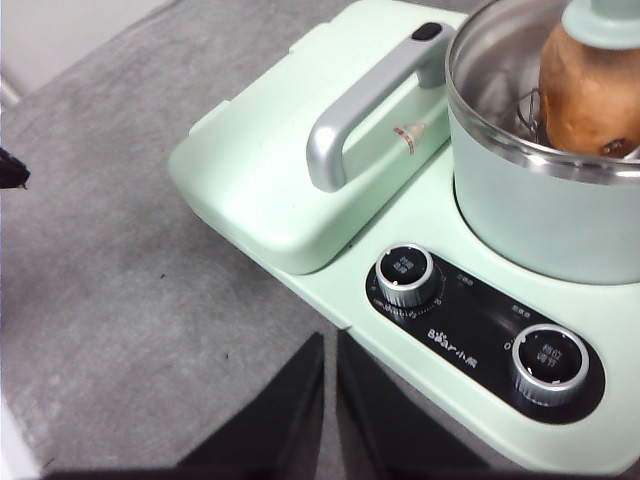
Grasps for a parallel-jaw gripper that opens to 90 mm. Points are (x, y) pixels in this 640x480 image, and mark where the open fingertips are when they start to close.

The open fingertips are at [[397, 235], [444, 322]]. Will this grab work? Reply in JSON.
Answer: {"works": true}

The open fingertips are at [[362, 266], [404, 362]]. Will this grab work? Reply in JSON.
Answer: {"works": false, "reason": "slips"}

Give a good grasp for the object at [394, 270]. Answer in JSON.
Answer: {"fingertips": [[385, 238], [431, 330]]}

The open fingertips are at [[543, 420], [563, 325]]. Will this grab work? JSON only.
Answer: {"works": true}

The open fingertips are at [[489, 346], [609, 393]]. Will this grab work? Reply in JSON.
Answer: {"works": true}

